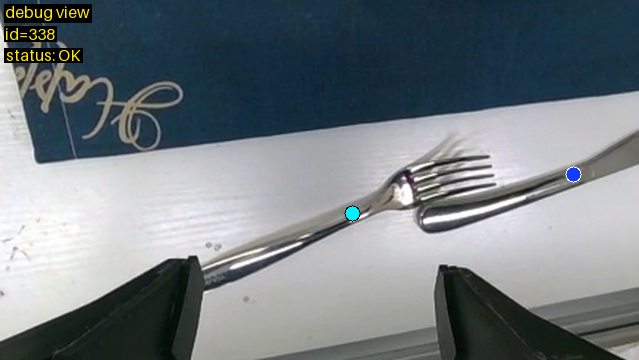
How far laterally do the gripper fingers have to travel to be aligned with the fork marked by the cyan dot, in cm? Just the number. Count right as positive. 1.4
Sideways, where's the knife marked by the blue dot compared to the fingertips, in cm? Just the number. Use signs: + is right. 15.6
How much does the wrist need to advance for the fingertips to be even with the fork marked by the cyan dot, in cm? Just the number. 13.5
